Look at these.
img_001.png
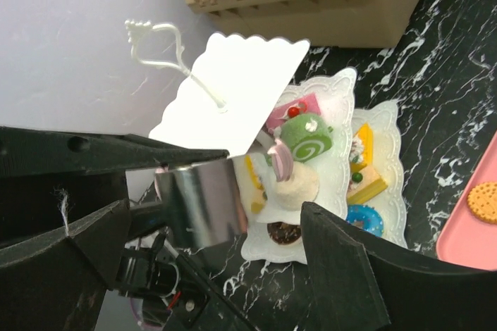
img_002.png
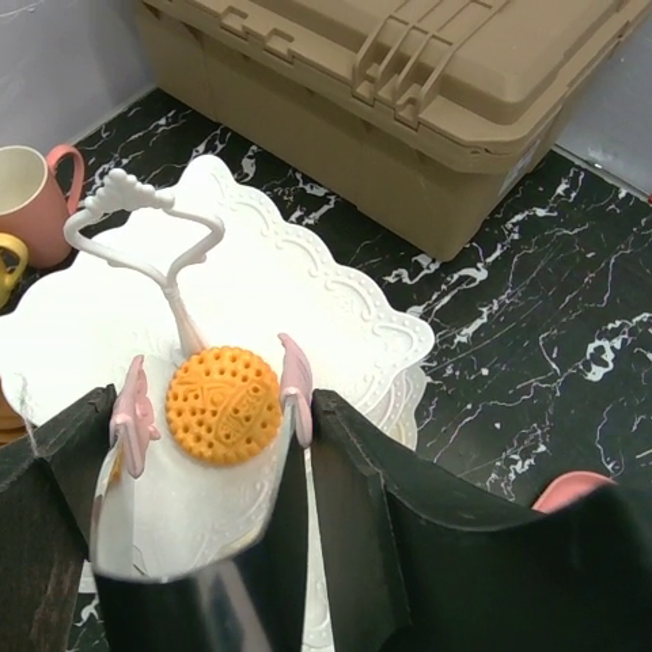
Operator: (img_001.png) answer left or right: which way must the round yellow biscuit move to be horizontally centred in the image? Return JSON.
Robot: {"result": "left"}
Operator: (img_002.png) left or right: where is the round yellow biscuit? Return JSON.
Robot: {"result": "left"}
